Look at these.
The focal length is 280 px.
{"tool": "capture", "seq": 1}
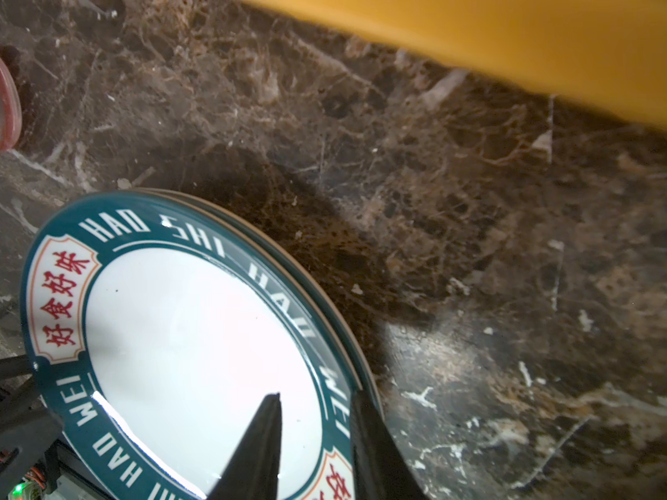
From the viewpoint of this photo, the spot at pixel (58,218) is 11.4 centimetres away.
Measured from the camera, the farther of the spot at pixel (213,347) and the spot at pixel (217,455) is the spot at pixel (217,455).
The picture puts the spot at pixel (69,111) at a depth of 13.7 centimetres.
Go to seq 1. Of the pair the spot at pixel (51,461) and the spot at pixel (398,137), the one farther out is the spot at pixel (51,461).
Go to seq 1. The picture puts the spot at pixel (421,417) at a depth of 13.0 centimetres.
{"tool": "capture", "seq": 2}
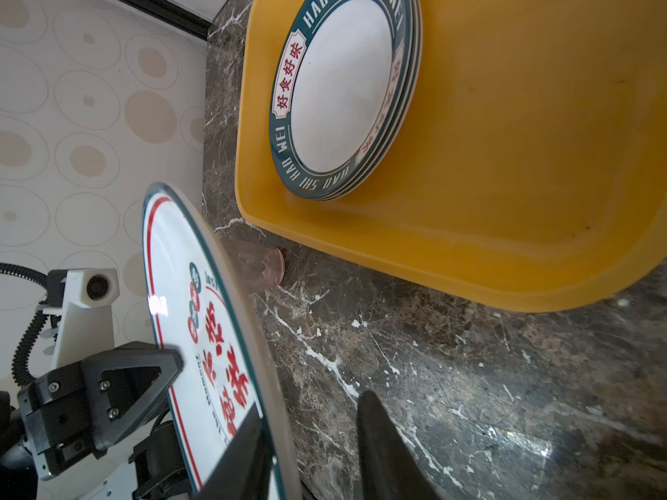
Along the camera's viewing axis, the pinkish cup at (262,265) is 36.4 centimetres out.
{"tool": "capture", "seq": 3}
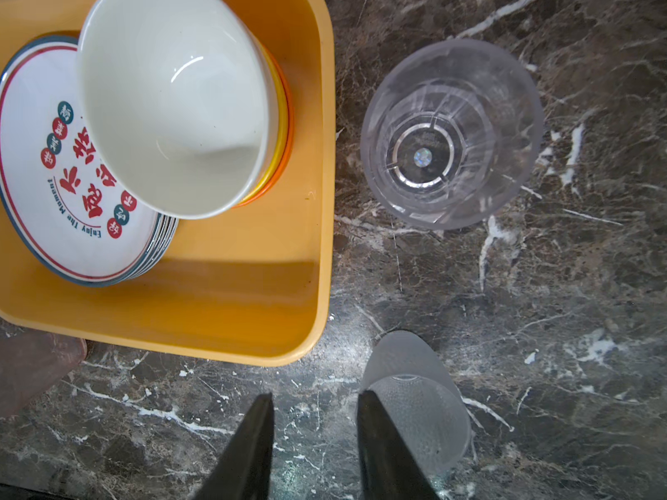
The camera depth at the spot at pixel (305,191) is 24.6 centimetres.
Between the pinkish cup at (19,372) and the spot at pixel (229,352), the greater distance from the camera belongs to the pinkish cup at (19,372).
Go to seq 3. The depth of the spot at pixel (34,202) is 26.3 centimetres.
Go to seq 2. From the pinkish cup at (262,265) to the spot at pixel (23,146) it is 52.9 centimetres.
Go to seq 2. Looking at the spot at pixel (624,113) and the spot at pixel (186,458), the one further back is the spot at pixel (186,458).
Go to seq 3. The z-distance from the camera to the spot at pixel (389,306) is 25.9 centimetres.
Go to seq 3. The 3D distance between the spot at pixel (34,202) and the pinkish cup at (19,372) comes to 16.4 centimetres.
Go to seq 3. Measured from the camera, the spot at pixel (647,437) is 24.5 centimetres away.
